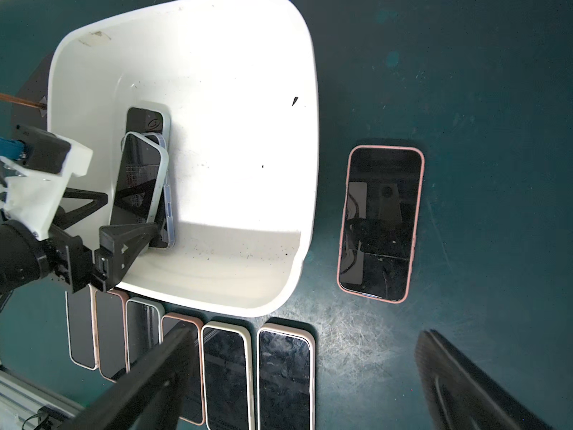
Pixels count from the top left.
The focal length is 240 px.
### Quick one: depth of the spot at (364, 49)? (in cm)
From the lens, the spot at (364, 49) is about 24.8 centimetres away.

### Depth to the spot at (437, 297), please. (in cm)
The distance from the camera to the spot at (437, 297) is 24.1 centimetres.

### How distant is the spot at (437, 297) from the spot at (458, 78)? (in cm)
The spot at (458, 78) and the spot at (437, 297) are 20.2 centimetres apart.

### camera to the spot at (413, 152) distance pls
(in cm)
The spot at (413, 152) sits 23.5 centimetres from the camera.

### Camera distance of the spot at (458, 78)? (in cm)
The camera depth at the spot at (458, 78) is 22.0 centimetres.

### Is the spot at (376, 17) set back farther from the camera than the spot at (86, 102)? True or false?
false

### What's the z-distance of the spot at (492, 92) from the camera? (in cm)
Along the camera's viewing axis, the spot at (492, 92) is 21.1 centimetres out.

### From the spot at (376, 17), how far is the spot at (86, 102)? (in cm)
The segment joining the spot at (376, 17) and the spot at (86, 102) has a length of 38.0 centimetres.

